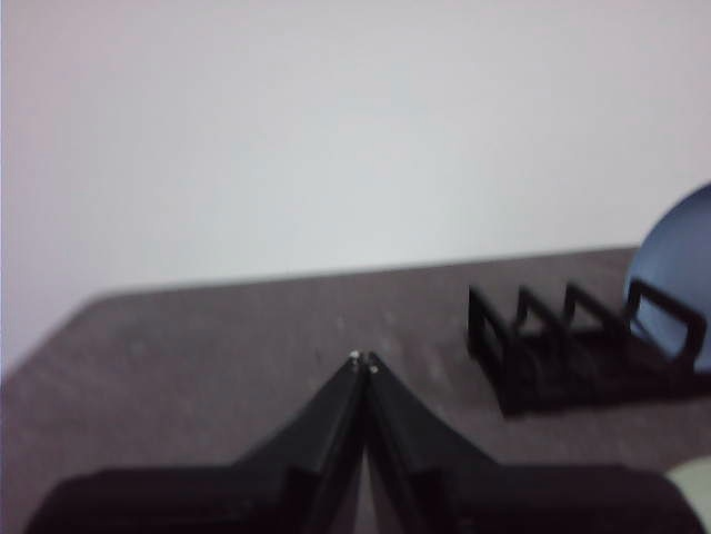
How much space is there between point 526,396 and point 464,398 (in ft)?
0.185

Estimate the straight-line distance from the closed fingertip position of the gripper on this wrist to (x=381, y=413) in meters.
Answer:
0.036

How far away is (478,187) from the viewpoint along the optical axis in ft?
2.629

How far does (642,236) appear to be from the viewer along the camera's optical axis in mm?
865

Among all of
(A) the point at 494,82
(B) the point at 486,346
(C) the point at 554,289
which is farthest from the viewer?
(A) the point at 494,82

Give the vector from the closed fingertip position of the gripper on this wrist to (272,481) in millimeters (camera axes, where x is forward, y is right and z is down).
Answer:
(-77, -10, -3)

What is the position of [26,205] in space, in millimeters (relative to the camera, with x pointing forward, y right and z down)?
(742, -494, -92)

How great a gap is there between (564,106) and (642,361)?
0.443 metres

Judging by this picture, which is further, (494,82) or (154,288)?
(154,288)

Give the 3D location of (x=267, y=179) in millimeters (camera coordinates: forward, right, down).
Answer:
(764, -146, -134)

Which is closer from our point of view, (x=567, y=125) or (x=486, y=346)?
(x=486, y=346)

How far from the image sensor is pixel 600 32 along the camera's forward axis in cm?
73.8

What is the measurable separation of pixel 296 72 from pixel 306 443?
0.711 meters

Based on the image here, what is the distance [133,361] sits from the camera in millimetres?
575

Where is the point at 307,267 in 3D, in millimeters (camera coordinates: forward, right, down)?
(816, -91, -1)

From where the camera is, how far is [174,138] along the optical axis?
28.92 inches

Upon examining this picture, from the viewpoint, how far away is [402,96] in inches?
29.27

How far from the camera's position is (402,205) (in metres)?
0.799

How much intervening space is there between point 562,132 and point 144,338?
66.8 cm

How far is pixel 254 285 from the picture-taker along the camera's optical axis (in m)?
0.785

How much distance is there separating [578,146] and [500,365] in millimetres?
486

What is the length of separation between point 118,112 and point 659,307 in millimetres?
718

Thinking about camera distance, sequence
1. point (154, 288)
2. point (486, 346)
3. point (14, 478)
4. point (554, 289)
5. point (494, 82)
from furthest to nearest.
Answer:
point (154, 288), point (494, 82), point (554, 289), point (486, 346), point (14, 478)

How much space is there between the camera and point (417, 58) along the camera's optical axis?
0.730m

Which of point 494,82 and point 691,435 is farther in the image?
point 494,82

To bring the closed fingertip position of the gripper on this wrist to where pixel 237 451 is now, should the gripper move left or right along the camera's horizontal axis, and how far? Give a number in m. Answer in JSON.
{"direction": "left", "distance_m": 0.104}

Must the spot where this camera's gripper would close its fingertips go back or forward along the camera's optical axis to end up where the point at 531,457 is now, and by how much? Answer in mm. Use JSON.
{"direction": "forward", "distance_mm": 257}
